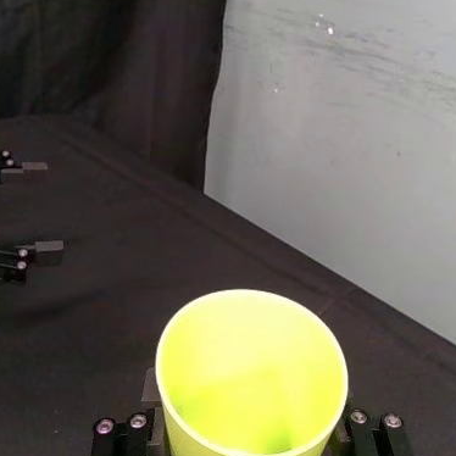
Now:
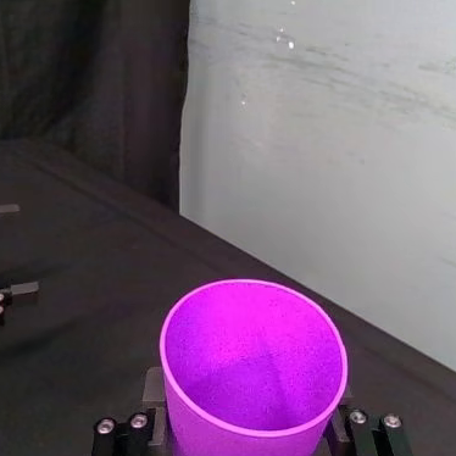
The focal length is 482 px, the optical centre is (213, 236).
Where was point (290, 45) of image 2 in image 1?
[330, 31]
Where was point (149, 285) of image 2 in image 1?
[174, 262]
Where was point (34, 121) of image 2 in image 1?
[64, 97]
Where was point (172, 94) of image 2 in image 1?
[204, 77]
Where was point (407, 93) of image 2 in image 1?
[452, 82]
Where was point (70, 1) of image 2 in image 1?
out of view
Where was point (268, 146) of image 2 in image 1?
[300, 136]
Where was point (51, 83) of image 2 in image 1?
[83, 59]
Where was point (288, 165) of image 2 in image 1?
[319, 155]
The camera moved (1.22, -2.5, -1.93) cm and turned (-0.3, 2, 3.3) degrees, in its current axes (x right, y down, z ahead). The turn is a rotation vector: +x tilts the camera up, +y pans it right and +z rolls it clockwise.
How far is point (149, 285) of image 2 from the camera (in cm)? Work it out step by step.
Same point in image 1: (174, 262)
Lens distortion: small
Corrected for the turn = (174, 262) rotated by (0.3, -2, -3.3) degrees = (159, 262)
Parallax in y = 262 − 285 = -23 px
Pixels from centre = 262 − 236 = 26 px
Depth = (focal length × move down − pixels from centre × move ahead) / parallax = (482 × (-2.5) − 26 × (-1.93)) / (-23) = (-1205 − (-50.18)) / (-23) = -1154.82 / (-23) = 50.2 cm
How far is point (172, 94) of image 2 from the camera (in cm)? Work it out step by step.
Same point in image 1: (204, 77)
Lens distortion: small
Corrected for the turn = (204, 77) rotated by (0.3, -2, -3.3) degrees = (178, 75)
Parallax in y = 75 − 94 = -19 px
Pixels from centre = 75 − 236 = -161 px
Depth = (focal length × move down − pixels from centre × move ahead) / parallax = (482 × (-2.5) − (-161) × (-1.93)) / (-19) = (-1205 − 310.73) / (-19) = -1515.73 / (-19) = 79.8 cm
